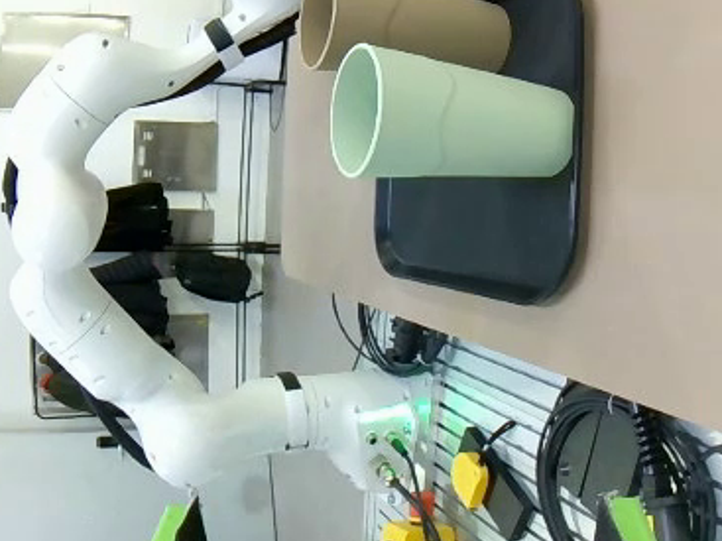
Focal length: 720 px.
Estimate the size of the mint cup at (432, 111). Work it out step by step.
True size ≈ 17.0 cm
Endpoints: (331, 111), (573, 111)
Size in pixels = 573 - 331 = 242 px
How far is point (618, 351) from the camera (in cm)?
45.8
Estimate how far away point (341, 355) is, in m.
3.295
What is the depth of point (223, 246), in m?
4.286
